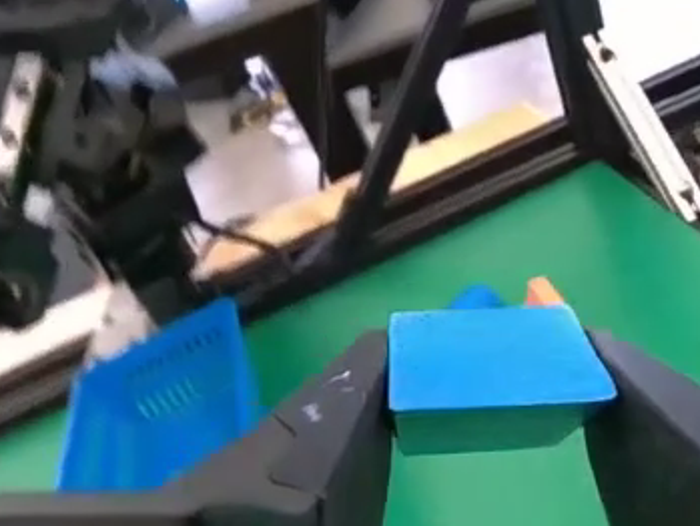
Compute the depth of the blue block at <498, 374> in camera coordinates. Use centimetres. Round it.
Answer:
About 9cm
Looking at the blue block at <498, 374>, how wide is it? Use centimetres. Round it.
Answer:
About 2cm
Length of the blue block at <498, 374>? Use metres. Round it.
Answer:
About 0.03m
